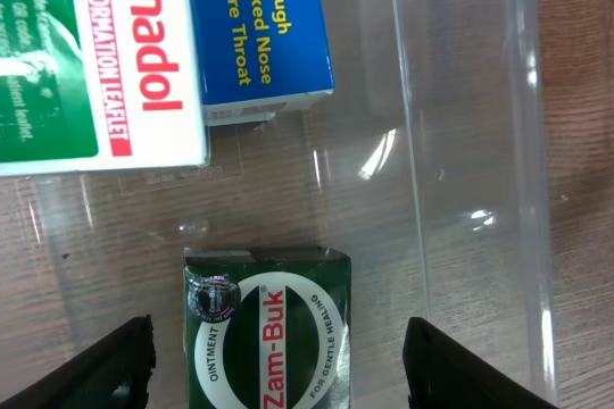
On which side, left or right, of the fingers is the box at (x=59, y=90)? Left, I think.
